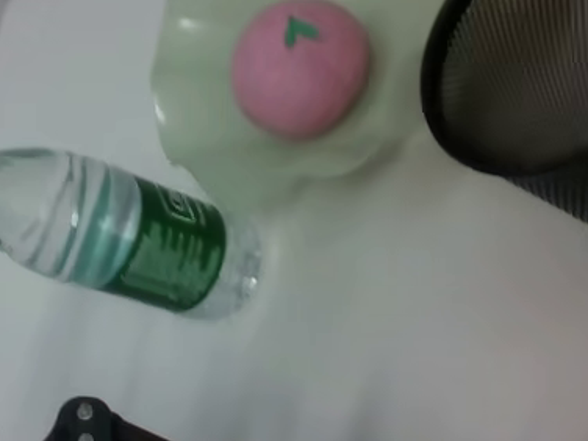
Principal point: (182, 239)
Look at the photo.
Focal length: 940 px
Question: Camera-frame coordinates of the peach (x right, y up, z backward), in m?
Answer: [0.053, 0.077, -0.427]

